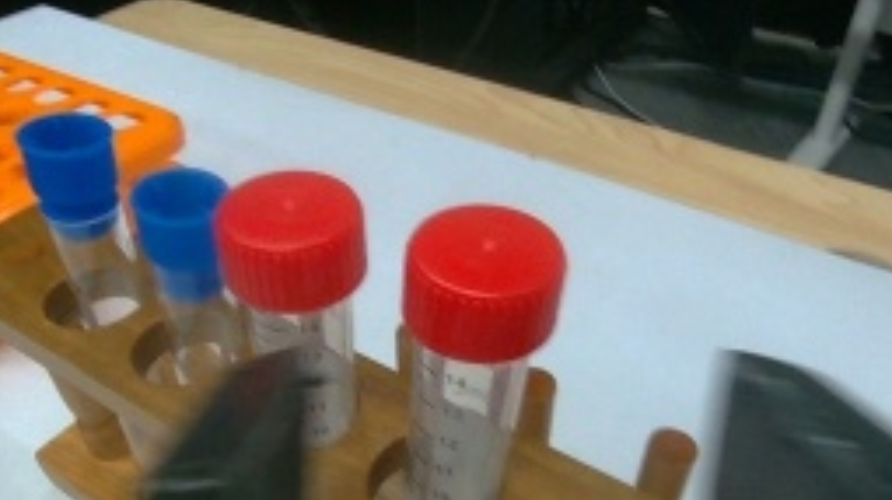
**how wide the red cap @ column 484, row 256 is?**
2 centimetres

